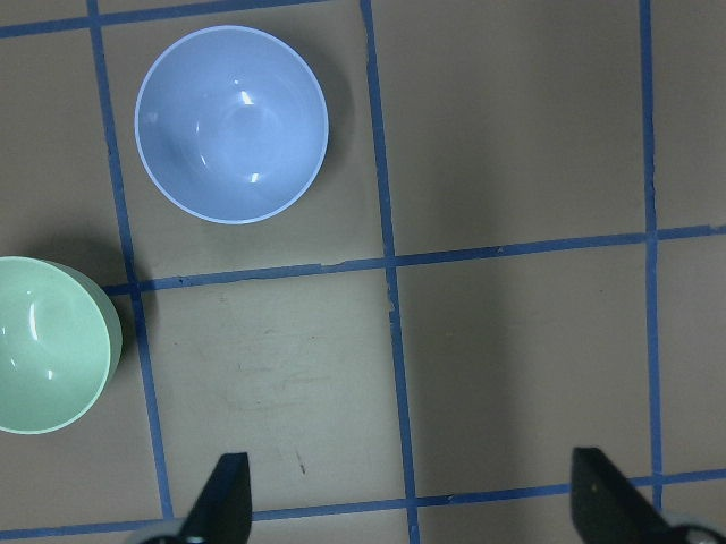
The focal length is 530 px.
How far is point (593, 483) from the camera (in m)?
0.130
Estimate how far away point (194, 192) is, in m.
0.439
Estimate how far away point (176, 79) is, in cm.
42.1
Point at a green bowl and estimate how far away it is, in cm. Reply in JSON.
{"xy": [59, 322], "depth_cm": 49.3}
